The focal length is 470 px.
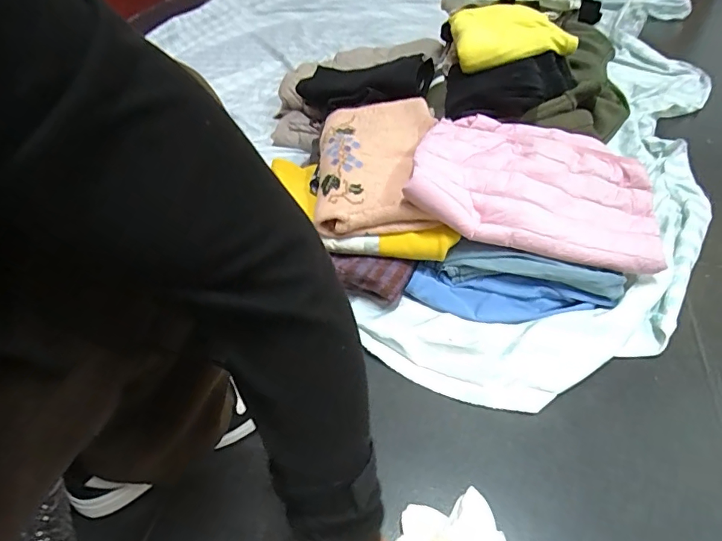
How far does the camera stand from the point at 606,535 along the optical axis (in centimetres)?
48.0

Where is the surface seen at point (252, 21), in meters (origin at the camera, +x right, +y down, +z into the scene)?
(-0.400, -0.919, 1.729)

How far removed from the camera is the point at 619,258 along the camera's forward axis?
641mm

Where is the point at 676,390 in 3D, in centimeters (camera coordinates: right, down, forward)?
(40.2, 15.3, 59.6)

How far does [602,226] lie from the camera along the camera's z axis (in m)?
0.66

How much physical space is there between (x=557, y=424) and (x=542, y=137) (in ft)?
1.38

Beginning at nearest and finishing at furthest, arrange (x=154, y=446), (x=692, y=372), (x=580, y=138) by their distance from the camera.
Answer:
(x=154, y=446), (x=692, y=372), (x=580, y=138)

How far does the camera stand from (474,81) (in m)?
0.82

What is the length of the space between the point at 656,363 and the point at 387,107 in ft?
1.90

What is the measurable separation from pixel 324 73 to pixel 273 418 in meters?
0.90

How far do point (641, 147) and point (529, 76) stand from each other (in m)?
0.35

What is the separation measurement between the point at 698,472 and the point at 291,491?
18.68 inches

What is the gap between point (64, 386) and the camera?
303mm

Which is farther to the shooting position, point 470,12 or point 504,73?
point 470,12

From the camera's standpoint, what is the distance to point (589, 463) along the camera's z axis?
523mm

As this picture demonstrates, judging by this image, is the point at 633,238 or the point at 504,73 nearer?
the point at 633,238

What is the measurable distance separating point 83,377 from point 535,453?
18.49 inches

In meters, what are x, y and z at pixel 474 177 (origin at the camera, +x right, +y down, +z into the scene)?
(0.165, -0.136, 0.683)

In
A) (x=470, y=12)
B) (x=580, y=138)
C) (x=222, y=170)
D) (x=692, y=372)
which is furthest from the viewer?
(x=470, y=12)

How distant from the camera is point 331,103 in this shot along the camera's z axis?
941mm

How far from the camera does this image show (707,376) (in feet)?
2.01

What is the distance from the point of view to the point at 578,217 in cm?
66.4

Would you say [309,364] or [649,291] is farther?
[649,291]
